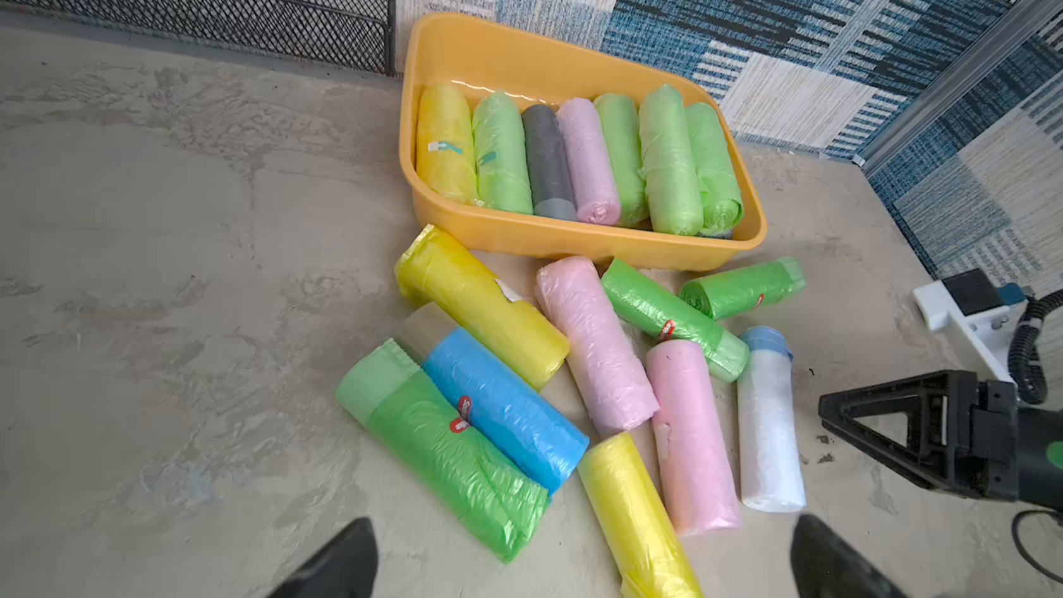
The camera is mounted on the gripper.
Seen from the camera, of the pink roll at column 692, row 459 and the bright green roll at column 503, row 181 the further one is the bright green roll.
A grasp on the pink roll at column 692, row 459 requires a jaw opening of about 49 millimetres.
